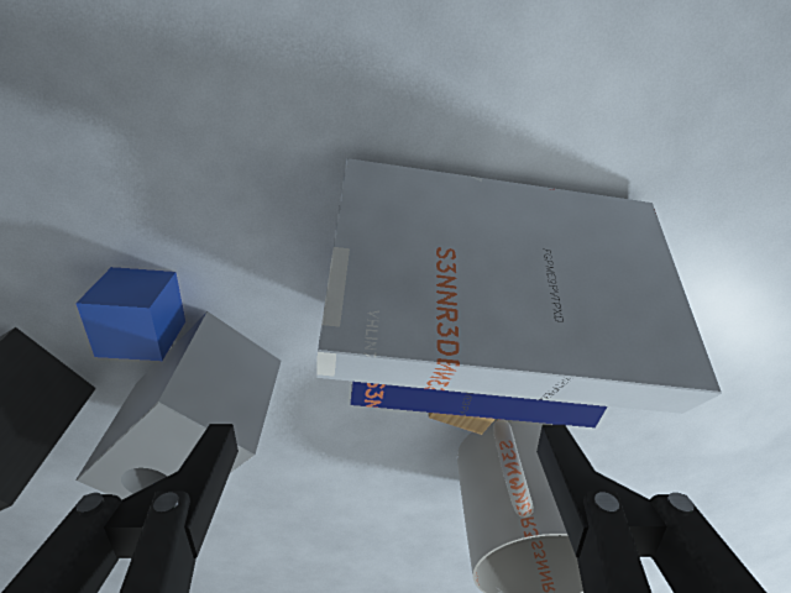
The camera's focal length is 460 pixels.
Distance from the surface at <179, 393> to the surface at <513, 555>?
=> 22.3 cm
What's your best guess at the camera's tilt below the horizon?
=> 56°
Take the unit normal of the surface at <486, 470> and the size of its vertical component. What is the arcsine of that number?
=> 1°
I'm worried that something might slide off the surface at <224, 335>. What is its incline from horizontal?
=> 90°
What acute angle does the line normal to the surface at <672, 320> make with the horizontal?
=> 23°
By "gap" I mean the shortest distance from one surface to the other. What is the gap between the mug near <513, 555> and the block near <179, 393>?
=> 11.8 cm
